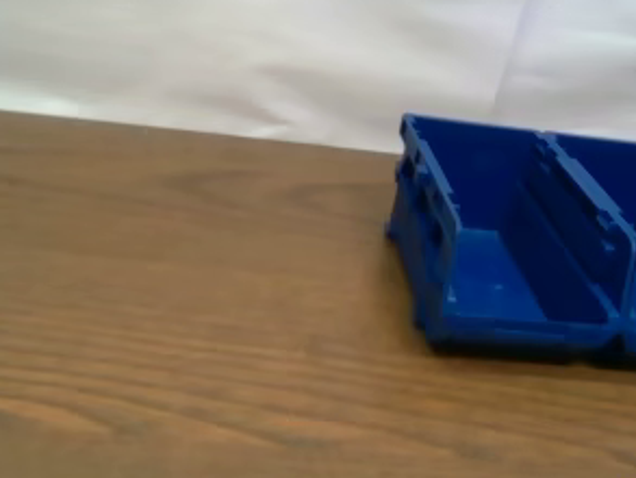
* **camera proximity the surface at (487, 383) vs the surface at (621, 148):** surface at (487, 383)
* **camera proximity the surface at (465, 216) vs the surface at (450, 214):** surface at (450, 214)
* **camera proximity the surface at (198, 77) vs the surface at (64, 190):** surface at (64, 190)
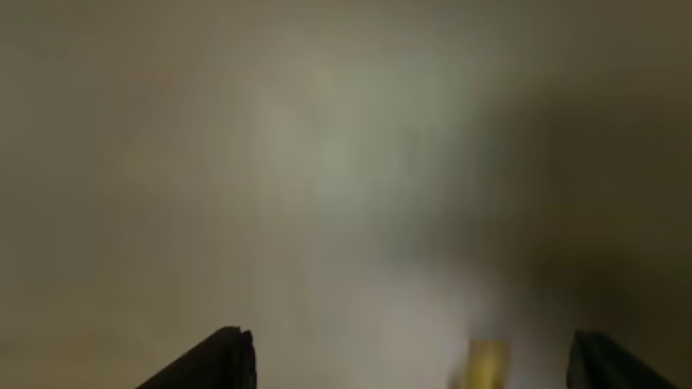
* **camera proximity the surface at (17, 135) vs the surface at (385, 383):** surface at (385, 383)
